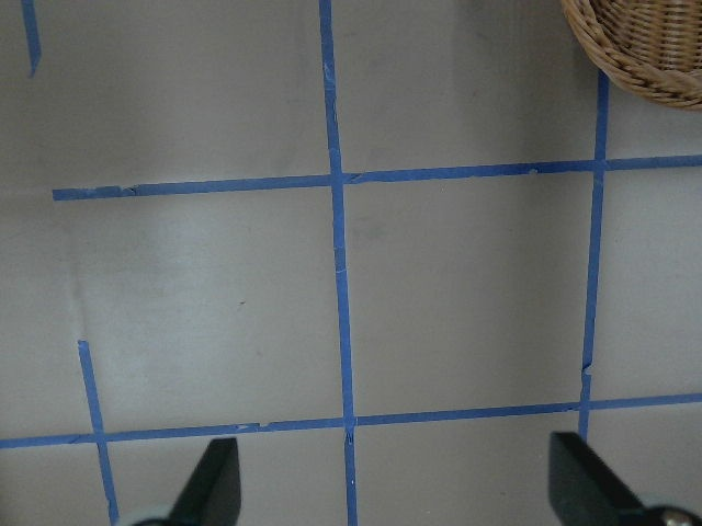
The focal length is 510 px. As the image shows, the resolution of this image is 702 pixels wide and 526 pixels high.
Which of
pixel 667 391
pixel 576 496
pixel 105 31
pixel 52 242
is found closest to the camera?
pixel 576 496

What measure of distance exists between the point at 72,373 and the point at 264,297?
199 millimetres

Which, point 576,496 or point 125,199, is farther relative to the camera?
point 125,199

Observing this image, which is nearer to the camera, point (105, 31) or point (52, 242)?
point (105, 31)

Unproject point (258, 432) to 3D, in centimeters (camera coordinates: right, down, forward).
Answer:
(-9.4, 16.8, 50.5)

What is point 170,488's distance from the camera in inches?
20.33

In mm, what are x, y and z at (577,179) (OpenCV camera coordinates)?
(201, -75, 458)

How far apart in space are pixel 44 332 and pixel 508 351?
1.441 ft

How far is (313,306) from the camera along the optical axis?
0.48 meters

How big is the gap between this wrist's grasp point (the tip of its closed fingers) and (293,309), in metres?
0.32

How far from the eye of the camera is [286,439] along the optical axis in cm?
50.8

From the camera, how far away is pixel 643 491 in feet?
1.77

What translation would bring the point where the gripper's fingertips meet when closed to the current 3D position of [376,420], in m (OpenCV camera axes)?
(0.012, 0.099, 0.347)

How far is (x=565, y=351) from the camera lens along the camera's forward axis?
0.50m

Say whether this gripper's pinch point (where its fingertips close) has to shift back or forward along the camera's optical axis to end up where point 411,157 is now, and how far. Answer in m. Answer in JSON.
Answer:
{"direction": "forward", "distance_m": 0.288}

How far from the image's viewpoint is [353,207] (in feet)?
1.50

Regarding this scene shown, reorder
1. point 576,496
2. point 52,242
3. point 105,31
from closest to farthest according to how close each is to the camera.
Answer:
point 576,496 → point 105,31 → point 52,242

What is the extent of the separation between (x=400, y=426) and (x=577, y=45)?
1.262 feet

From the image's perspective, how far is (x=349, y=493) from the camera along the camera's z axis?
0.53 meters

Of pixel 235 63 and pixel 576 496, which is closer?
pixel 576 496

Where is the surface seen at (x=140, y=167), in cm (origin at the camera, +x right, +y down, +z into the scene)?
(-18.4, -8.3, 44.2)

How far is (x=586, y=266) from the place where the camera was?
47.8 cm

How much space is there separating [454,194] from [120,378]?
0.36 m

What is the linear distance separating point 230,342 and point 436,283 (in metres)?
0.20

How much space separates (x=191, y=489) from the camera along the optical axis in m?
0.12

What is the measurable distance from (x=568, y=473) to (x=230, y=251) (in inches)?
14.79

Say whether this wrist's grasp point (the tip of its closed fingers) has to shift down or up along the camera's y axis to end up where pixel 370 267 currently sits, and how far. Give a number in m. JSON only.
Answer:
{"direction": "up", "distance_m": 0.053}
